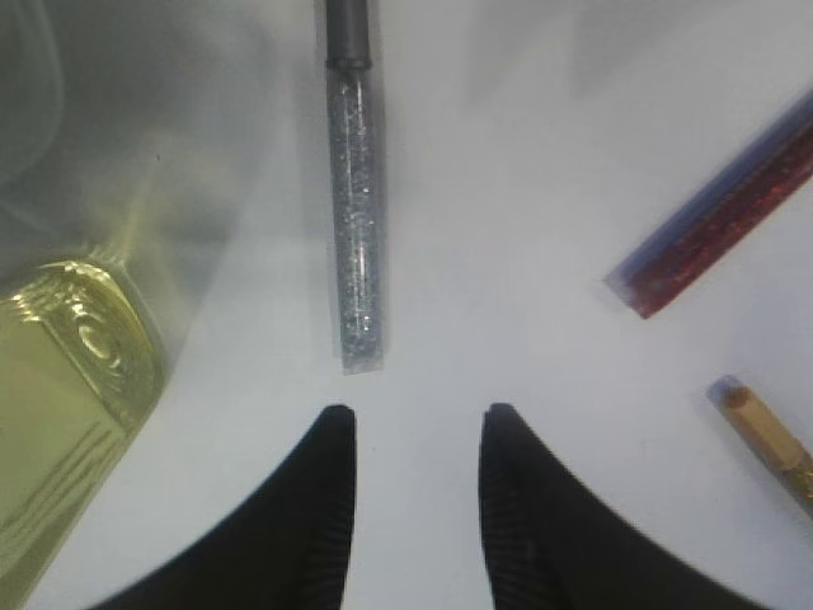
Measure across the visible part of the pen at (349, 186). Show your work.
True size ≈ 1.3 cm
Edge pixels: (333, 187), (375, 185)
Size in the image = sqrt((375 - 333)^2 + (187 - 185)^2) = 42 px
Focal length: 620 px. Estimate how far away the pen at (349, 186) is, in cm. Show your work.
Distance = focal length * true size / size in the image = 620 * 1.3 / 42 = 19.2 cm
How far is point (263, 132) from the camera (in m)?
0.193
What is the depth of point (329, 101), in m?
0.191
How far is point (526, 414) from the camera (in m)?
0.224
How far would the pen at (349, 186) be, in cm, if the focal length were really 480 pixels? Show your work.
Distance = focal length * true size / size in the image = 480 * 1.3 / 42 = 14.9 cm
